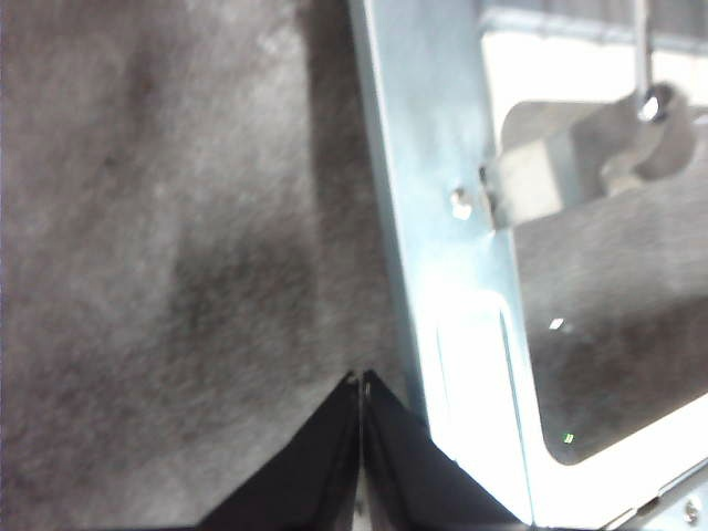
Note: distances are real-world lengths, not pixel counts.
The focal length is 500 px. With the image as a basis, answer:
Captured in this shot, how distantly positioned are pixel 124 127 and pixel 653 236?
0.199 meters

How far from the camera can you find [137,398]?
0.112 meters

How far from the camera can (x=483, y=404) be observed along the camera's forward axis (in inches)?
4.10

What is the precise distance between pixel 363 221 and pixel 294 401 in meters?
0.053

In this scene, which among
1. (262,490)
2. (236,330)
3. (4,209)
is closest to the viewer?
(262,490)

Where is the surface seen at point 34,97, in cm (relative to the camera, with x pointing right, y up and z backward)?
(-6.9, 3.6, -10.6)

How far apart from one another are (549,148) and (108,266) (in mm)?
97

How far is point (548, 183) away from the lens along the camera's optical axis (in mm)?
103

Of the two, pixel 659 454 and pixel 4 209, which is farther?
pixel 659 454

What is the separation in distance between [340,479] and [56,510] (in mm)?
62

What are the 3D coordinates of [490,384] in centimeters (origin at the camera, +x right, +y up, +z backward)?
(2.7, -2.5, -10.6)

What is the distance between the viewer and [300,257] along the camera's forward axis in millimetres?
134

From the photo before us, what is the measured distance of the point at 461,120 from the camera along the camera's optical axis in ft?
0.359

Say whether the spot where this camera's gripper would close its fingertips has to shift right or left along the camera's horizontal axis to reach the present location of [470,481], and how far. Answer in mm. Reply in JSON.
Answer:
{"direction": "right", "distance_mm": 17}

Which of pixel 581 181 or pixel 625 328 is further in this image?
pixel 625 328

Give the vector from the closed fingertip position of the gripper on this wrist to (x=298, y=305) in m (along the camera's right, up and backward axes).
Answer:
(-0.018, 0.019, -0.009)

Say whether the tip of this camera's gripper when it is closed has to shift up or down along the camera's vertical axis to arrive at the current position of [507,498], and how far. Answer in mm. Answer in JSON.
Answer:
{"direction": "down", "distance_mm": 18}

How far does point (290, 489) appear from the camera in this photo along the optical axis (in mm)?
81

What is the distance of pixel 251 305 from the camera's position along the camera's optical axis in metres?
0.127

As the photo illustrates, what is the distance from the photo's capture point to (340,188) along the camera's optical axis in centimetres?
14.0

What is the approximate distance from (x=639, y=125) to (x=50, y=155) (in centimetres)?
11.8

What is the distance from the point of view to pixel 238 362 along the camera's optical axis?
12.4 cm

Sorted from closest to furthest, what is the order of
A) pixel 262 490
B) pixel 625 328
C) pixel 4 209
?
pixel 262 490
pixel 4 209
pixel 625 328

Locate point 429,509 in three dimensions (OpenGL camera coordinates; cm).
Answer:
(1.0, -3.6, -7.6)

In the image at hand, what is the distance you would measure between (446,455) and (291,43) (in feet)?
0.357

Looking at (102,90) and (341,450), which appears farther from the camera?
(102,90)

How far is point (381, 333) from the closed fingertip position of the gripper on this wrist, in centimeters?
2.4
